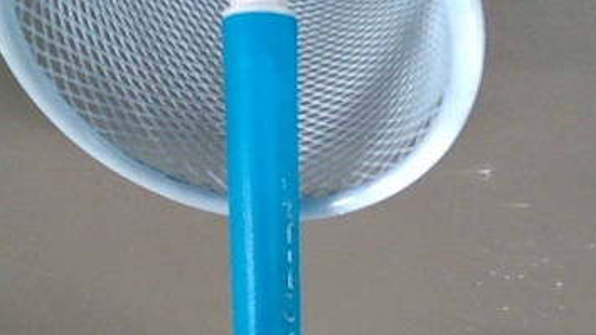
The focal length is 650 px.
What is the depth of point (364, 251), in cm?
32.4
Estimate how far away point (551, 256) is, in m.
0.303
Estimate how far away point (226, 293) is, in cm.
37.5
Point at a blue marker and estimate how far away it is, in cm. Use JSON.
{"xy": [258, 21], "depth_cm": 12.5}
